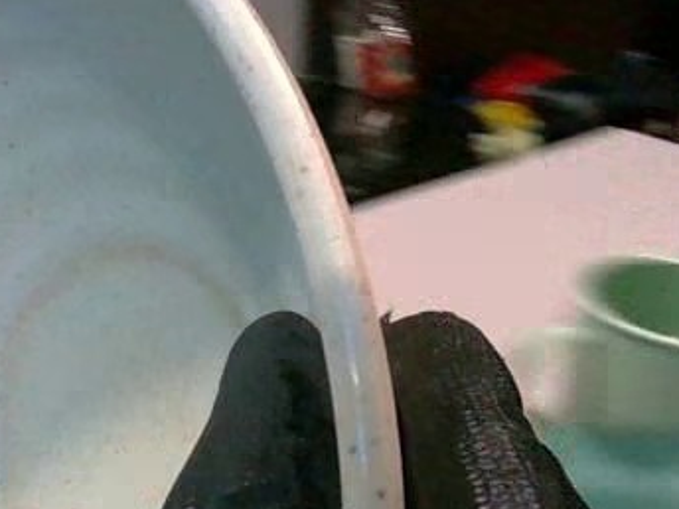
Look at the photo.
Does the spot at pixel 670,468 fall at a range of less than 20 cm from the camera?

No

Find the depth of the spot at pixel 93,508. [cm] Tell me briefly.

The estimated depth of the spot at pixel 93,508 from the camera is 13.1 cm.

From this vantage point, how far off is the spot at pixel 160,150 in cm? Tell me briefly.

Relative to the camera, the spot at pixel 160,150 sits at a depth of 11.3 cm.

